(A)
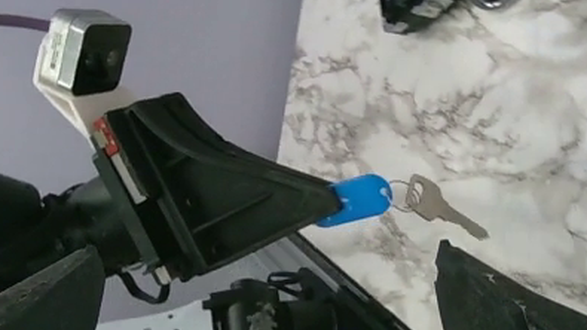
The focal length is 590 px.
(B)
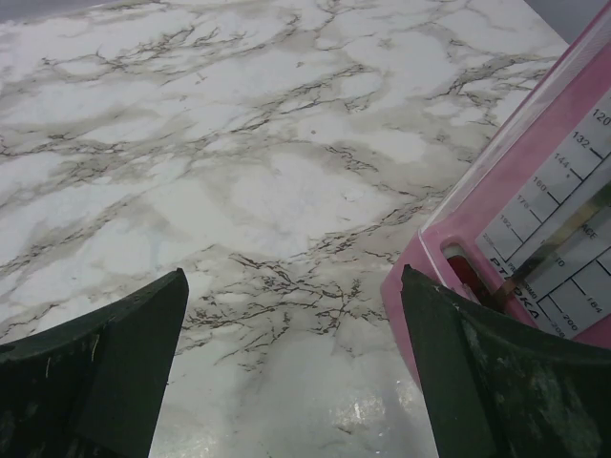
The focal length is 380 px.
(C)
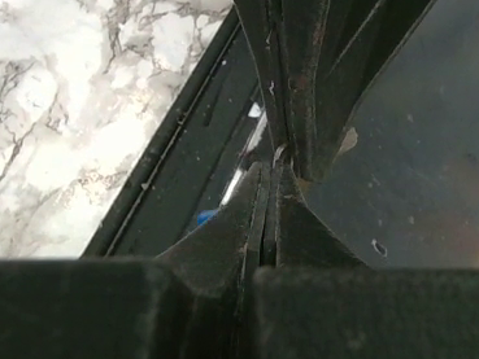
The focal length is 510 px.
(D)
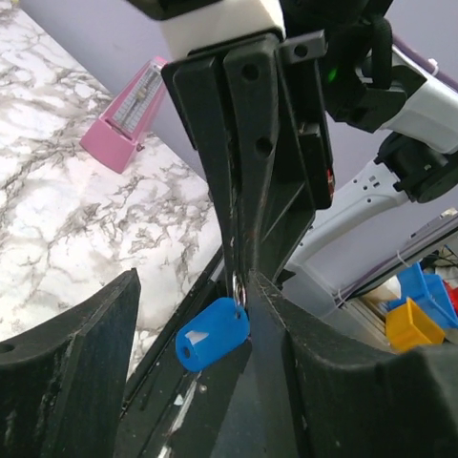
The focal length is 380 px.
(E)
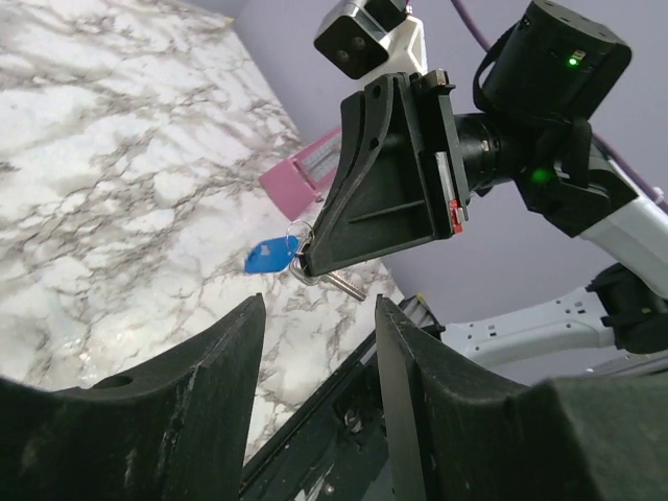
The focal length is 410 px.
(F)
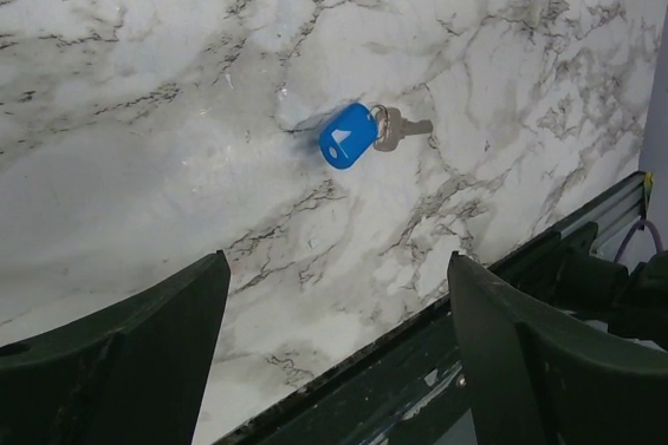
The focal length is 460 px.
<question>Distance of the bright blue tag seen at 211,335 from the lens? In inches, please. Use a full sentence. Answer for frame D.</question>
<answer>From where the picture was taken, the bright blue tag seen at 211,335 is about 6 inches away.</answer>
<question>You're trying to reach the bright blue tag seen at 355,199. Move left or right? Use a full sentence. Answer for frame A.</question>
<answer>Measured against the claw, the bright blue tag seen at 355,199 lies right.</answer>
